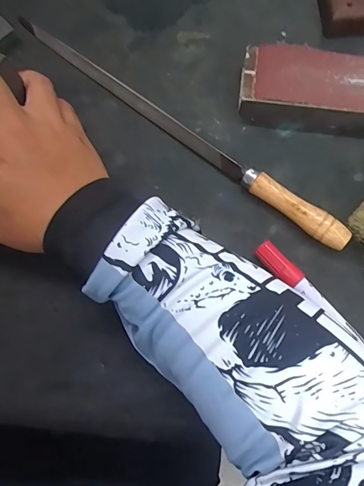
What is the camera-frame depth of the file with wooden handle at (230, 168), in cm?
29.8
